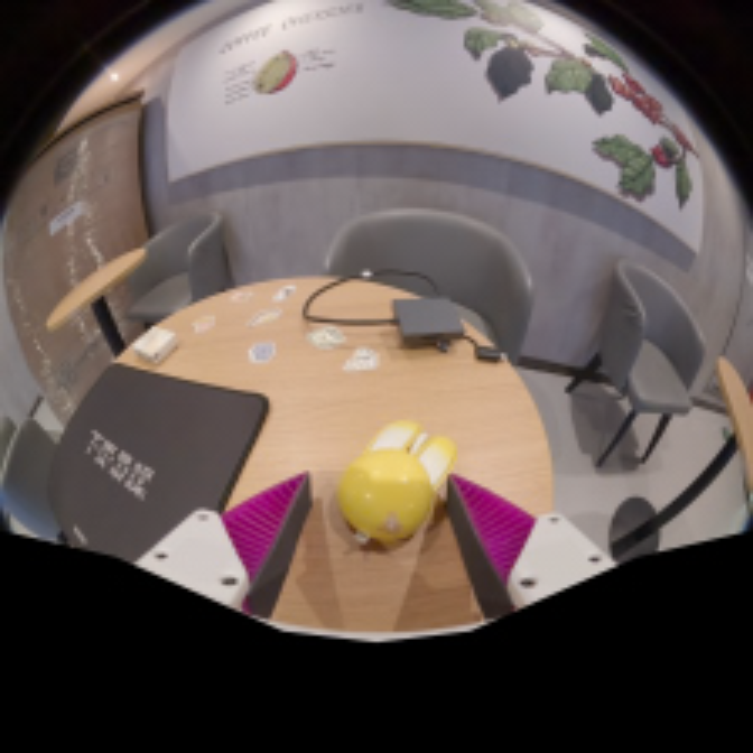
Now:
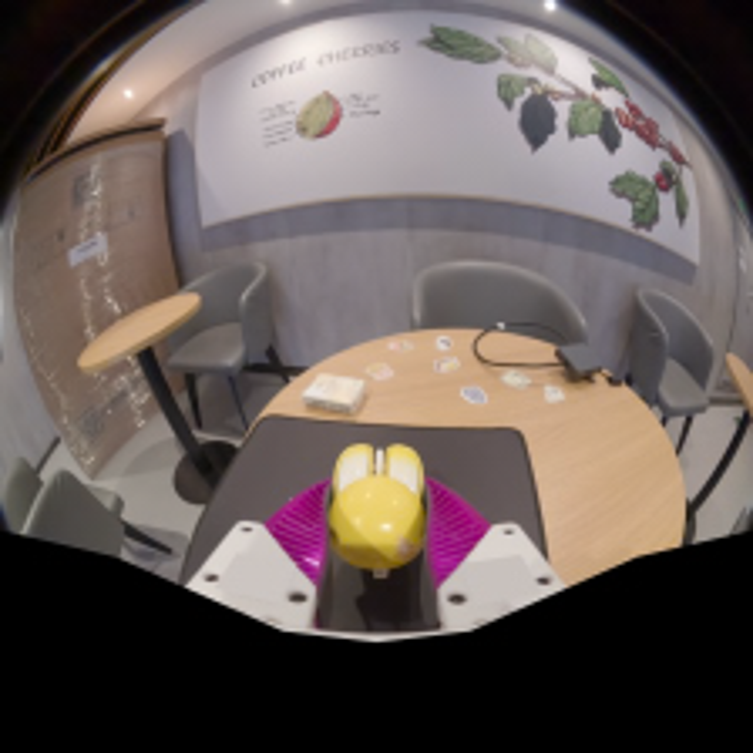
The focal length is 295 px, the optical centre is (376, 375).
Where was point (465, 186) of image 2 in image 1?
[419, 133]
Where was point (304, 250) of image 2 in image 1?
[257, 199]
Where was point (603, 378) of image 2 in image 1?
[471, 348]
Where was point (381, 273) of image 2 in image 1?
[330, 221]
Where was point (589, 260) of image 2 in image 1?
[563, 221]
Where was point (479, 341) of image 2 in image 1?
[324, 291]
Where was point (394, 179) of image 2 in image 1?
[344, 128]
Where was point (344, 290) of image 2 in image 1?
[294, 238]
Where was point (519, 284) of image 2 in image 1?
[467, 236]
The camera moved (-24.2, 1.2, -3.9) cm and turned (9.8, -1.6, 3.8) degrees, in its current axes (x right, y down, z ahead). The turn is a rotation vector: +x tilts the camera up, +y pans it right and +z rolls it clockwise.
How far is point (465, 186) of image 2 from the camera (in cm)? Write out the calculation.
In image 1: (419, 133)
Lens distortion: too large to triangulate
Depth ≈ 100.7 cm
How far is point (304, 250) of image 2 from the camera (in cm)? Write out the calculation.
In image 1: (257, 199)
Lens distortion: too large to triangulate
Depth ≈ 137.0 cm
